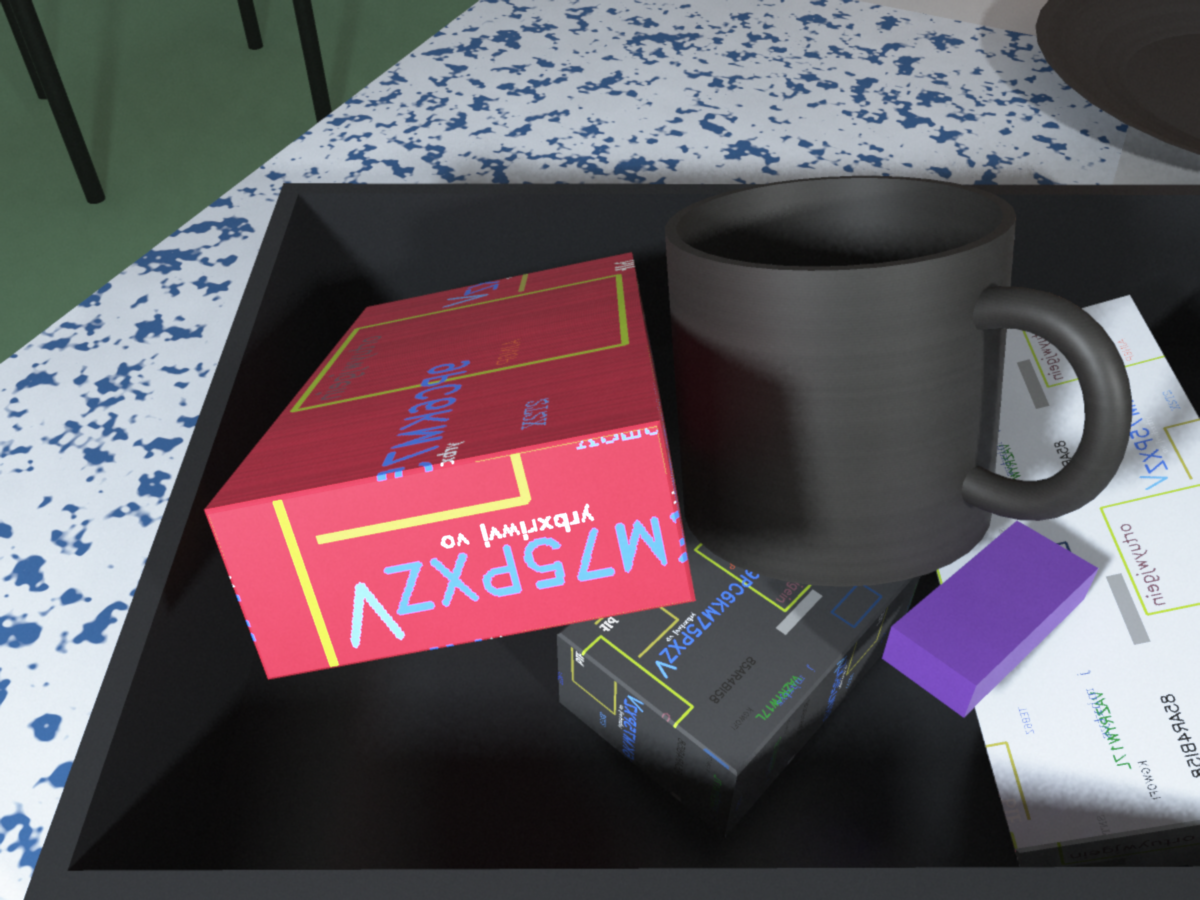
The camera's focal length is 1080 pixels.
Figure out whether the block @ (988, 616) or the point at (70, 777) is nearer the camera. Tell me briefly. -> The point at (70, 777) is closer.
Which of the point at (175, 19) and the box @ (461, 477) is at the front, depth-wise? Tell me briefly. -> The box @ (461, 477), I think.
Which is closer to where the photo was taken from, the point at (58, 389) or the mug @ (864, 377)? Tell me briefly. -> The mug @ (864, 377).
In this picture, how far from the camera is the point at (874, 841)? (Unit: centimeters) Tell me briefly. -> Close to 29.6 cm.
